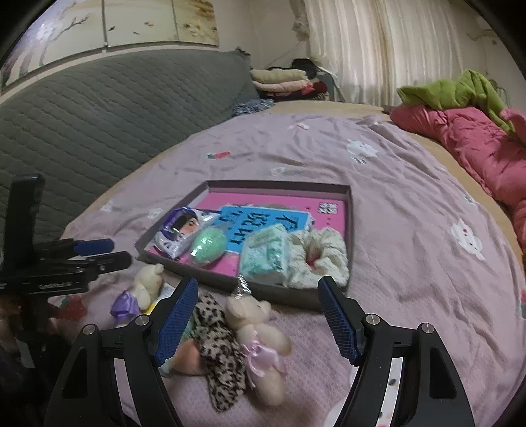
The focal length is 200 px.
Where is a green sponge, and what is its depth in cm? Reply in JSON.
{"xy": [209, 245], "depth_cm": 23.9}
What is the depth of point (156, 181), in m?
0.52
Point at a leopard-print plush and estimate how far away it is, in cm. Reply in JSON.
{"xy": [220, 350], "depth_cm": 12.8}
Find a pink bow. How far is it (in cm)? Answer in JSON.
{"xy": [262, 358], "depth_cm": 12.4}
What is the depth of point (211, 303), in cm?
17.2
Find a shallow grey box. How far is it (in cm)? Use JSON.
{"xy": [276, 294], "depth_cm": 19.4}
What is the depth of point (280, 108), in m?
1.29
